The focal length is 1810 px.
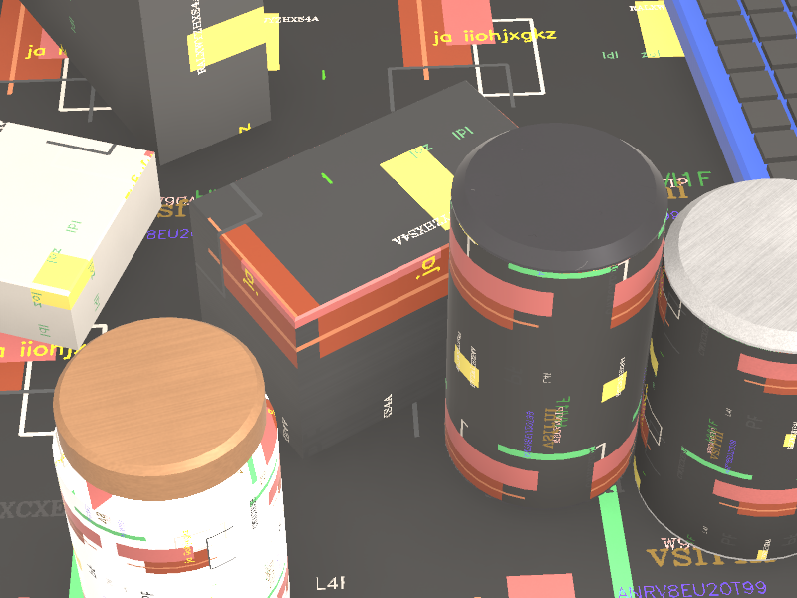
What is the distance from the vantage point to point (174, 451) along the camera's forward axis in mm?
496

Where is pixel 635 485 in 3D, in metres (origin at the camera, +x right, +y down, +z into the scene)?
(0.081, 0.064, 0.624)

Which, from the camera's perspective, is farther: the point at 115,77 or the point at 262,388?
the point at 115,77

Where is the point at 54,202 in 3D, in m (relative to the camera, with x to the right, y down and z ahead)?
(-0.129, -0.036, 0.680)

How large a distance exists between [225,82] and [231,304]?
0.450ft

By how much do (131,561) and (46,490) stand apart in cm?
11.4

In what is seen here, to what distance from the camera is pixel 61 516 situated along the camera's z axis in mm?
615

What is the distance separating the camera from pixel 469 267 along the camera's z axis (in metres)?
0.55

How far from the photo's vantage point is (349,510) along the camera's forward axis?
2.022 feet

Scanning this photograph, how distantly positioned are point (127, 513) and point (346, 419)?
0.14 metres

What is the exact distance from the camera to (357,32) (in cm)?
80.0

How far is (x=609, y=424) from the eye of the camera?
23.17 inches

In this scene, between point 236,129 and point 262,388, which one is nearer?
point 262,388

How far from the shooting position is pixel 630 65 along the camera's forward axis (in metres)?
0.78

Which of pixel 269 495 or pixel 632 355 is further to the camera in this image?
pixel 632 355

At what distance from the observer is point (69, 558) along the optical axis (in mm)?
603

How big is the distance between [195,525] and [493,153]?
0.485 feet

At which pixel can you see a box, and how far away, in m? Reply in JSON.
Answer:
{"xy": [344, 265], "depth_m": 0.597}
